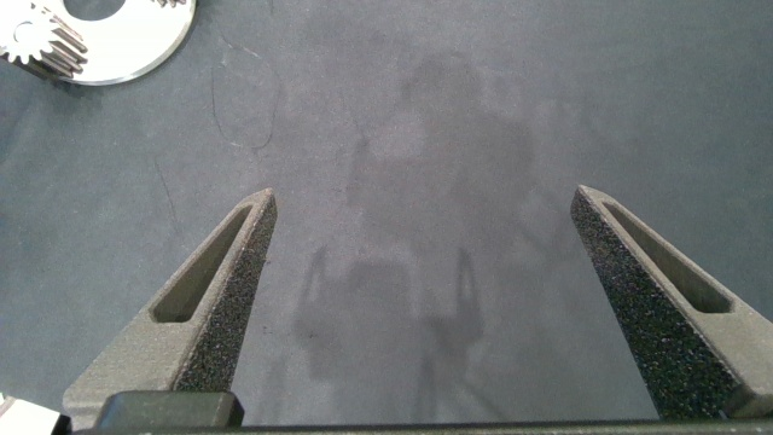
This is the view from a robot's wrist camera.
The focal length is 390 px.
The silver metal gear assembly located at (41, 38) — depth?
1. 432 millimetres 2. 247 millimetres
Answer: 2
